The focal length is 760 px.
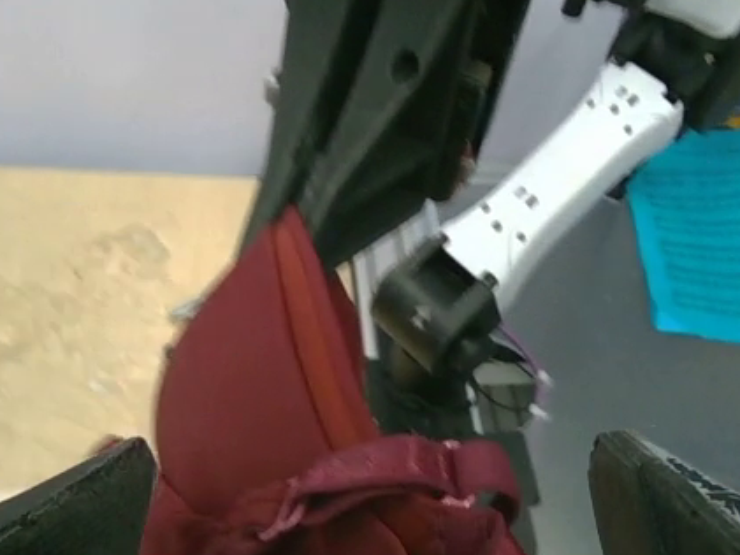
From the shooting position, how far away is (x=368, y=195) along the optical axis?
23.0 cm

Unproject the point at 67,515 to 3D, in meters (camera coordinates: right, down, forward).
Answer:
(-0.044, 0.034, 0.110)

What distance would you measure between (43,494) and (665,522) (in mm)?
91

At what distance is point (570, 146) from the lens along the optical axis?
1.709 ft

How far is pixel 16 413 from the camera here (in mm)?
569

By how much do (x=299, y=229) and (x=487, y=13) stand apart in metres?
0.092

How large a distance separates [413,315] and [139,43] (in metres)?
0.376

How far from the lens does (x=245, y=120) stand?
765mm

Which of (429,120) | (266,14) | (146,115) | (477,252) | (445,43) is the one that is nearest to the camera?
(445,43)

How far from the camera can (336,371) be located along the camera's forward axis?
163mm

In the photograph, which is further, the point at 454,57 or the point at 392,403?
the point at 392,403

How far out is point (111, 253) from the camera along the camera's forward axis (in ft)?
2.244

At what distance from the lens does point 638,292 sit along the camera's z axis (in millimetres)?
743

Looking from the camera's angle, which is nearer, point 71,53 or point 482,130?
point 482,130

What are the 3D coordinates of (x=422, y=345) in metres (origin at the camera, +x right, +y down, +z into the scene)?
(0.037, 0.046, 0.513)

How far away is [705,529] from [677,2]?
0.397 meters

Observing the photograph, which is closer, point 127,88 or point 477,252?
point 477,252

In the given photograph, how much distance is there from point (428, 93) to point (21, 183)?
1.985 ft

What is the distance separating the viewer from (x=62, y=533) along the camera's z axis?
10.8cm

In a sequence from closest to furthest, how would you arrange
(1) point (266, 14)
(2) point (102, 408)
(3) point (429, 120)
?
(3) point (429, 120), (2) point (102, 408), (1) point (266, 14)

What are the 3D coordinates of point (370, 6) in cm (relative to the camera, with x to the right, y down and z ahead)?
(0.0, -7.4, 21.2)

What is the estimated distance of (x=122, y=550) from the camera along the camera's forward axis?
5.16 inches

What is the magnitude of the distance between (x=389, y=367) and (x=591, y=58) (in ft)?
1.279
